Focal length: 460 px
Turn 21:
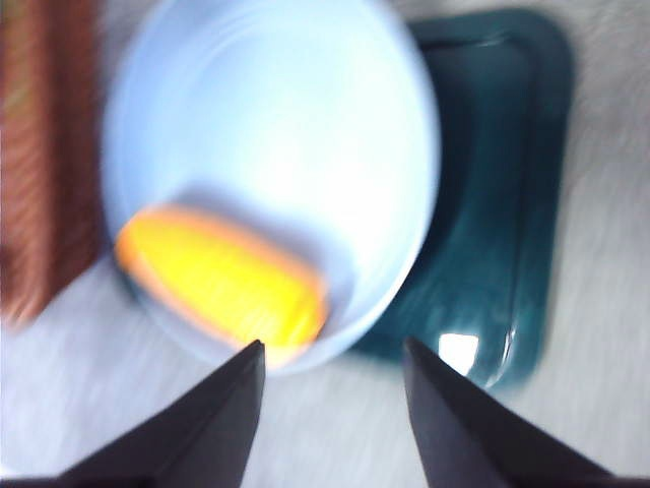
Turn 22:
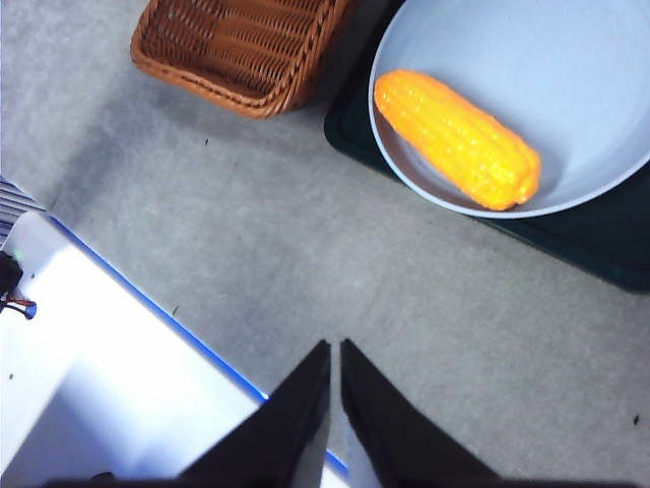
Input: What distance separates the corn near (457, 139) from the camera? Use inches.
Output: 11.4 in
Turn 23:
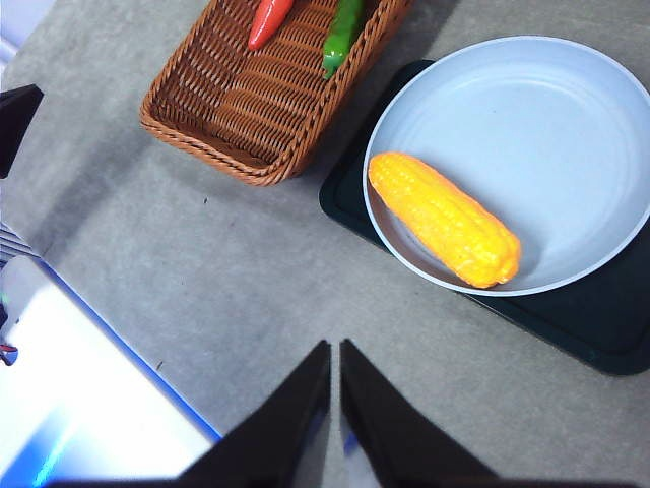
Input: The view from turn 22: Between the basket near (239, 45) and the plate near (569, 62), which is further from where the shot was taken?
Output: the basket
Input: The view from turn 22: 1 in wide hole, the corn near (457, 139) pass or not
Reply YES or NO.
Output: NO
